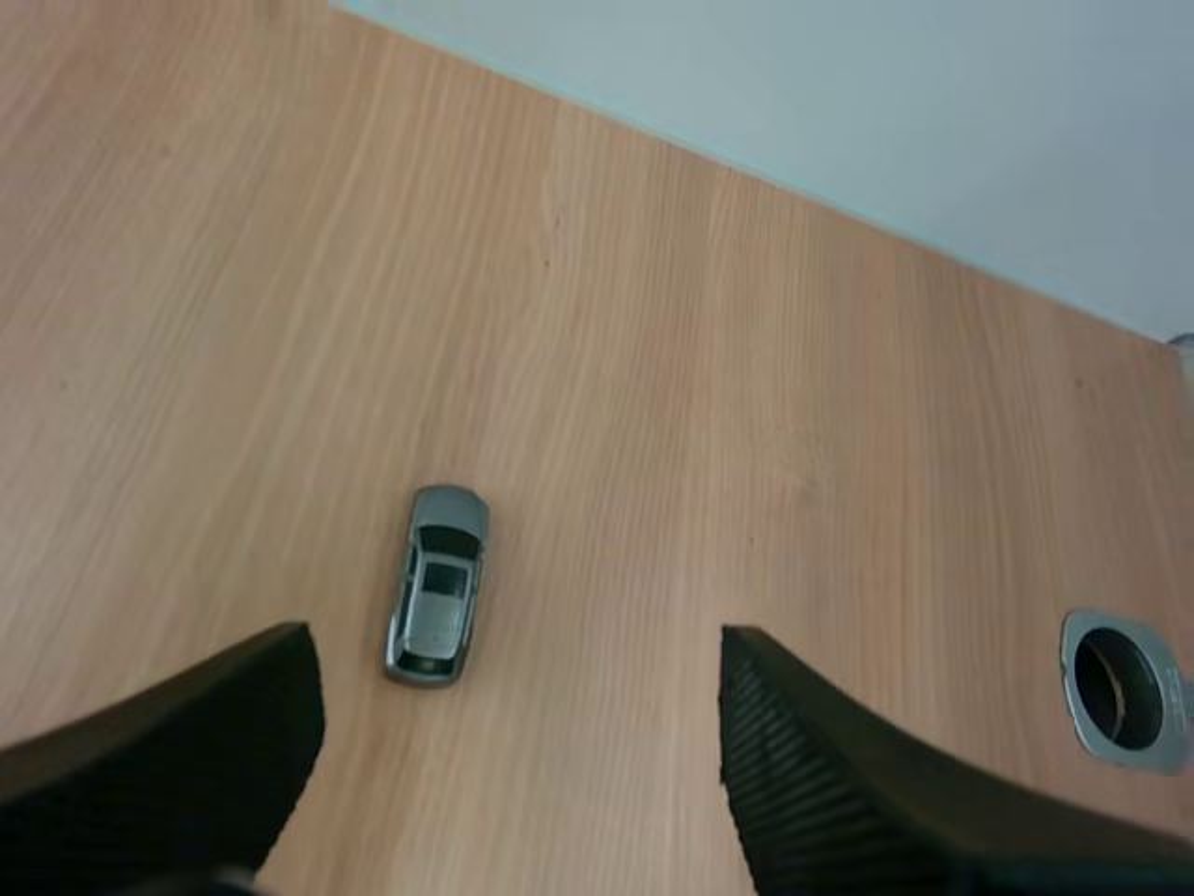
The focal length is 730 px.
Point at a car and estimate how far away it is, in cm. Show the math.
Location: (430, 635)
Edges: (419, 683), (458, 487)
Size in pixels = √((458 − 419)² + (683 − 487)²) = 200 px
Physical size ≈ 6.6 cm
Depth = focal length × physical size / size in pixels = 730 × 6.6 / 200 = 24.1 cm
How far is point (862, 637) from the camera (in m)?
0.304
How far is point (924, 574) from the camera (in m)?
0.328
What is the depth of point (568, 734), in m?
0.249
